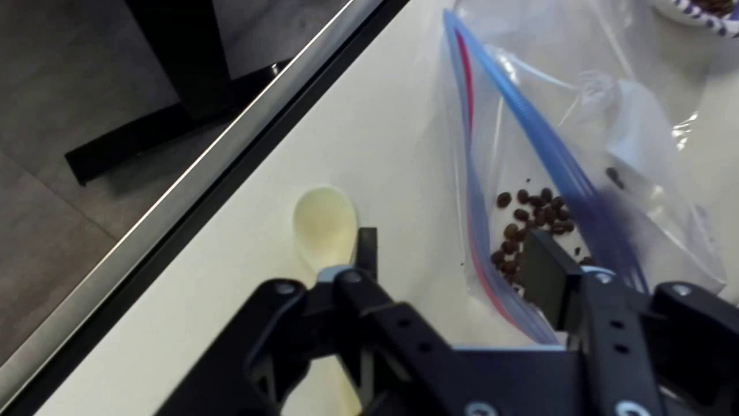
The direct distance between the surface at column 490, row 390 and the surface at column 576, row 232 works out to 25.0 cm.
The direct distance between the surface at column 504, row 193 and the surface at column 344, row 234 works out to 11.2 cm.
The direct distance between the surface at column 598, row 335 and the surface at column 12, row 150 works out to 127.5 cm.
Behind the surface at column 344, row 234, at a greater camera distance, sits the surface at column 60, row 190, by 75.5 cm.
